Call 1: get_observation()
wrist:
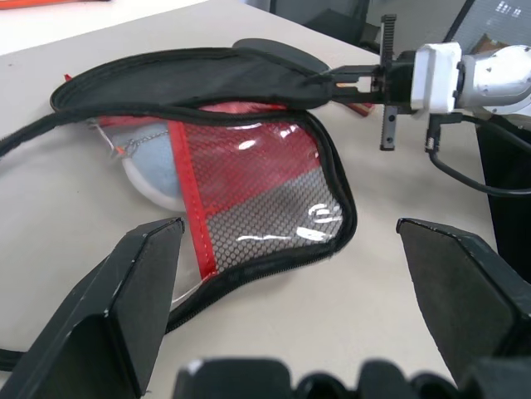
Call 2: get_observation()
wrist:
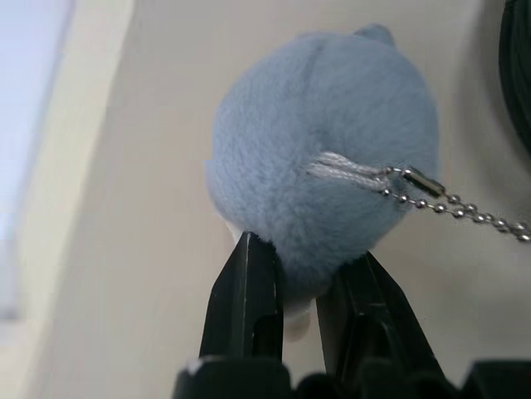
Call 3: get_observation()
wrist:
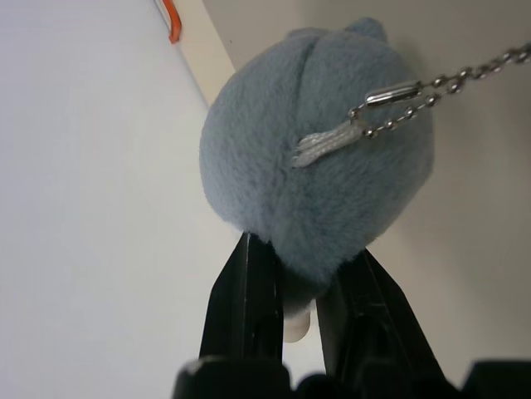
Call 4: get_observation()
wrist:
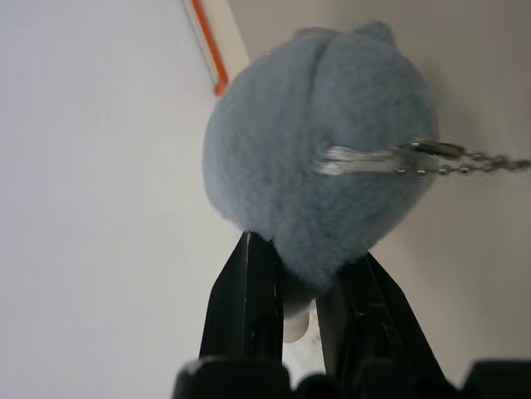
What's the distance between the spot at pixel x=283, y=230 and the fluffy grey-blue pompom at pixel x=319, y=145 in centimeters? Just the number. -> 2
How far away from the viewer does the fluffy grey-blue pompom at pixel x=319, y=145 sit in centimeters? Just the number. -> 7
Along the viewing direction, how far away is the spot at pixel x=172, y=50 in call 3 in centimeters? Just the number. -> 59
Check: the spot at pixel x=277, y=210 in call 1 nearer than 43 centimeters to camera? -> yes
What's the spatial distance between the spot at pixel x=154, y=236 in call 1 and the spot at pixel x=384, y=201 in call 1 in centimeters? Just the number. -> 30
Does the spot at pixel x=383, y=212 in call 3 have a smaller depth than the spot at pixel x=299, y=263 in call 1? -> yes
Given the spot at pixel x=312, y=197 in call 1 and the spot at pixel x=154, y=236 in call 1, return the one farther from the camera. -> spot at pixel x=312, y=197 in call 1
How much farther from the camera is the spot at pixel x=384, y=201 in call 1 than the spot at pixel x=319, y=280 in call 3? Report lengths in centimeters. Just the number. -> 28
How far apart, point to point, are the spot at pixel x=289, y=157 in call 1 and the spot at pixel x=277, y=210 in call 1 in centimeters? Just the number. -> 5
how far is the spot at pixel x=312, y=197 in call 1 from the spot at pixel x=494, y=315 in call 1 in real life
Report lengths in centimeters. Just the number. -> 20
